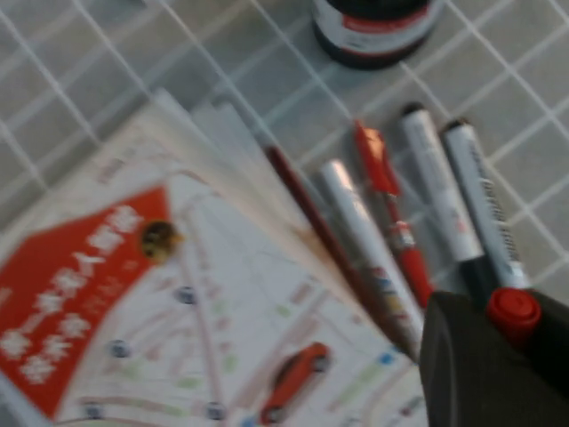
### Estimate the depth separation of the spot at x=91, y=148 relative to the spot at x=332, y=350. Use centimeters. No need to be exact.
6 cm

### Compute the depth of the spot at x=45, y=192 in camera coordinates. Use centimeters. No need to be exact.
37 cm

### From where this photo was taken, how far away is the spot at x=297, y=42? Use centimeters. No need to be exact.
36 cm

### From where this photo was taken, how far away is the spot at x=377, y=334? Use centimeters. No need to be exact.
31 cm

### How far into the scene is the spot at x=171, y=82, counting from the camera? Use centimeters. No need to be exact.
37 cm

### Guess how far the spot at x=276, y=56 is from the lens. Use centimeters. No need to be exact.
36 cm

